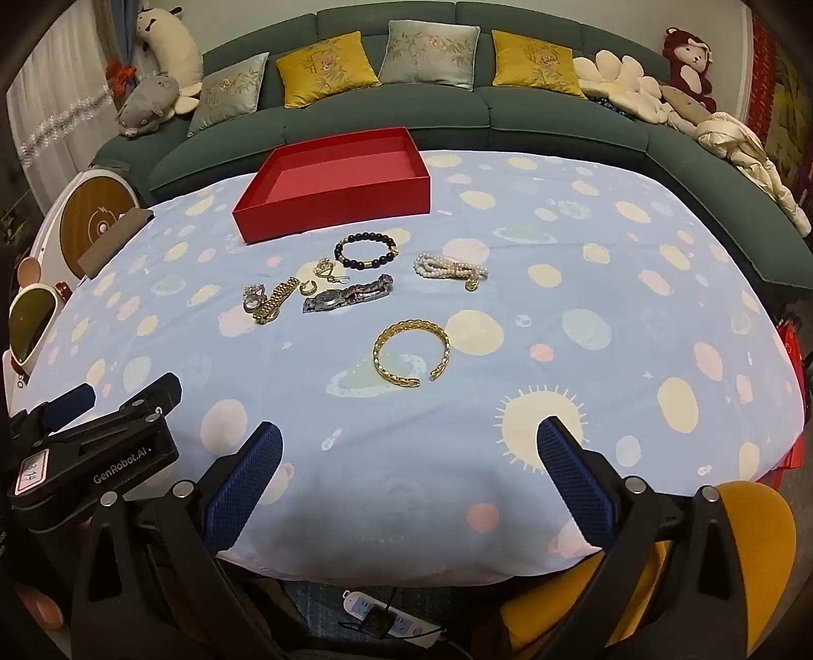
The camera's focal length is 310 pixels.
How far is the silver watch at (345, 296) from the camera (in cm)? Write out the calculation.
Actual size ≈ 8.5 cm
Edges: (302, 309), (393, 282)
Size in pixels = sqrt((393 - 302)^2 + (309 - 282)^2) = 95 px
Distance = focal length * actual size / size in pixels = 310 * 8.5 / 95 = 27.7 cm
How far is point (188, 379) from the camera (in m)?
0.234
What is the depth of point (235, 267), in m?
0.327
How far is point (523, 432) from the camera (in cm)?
19.2
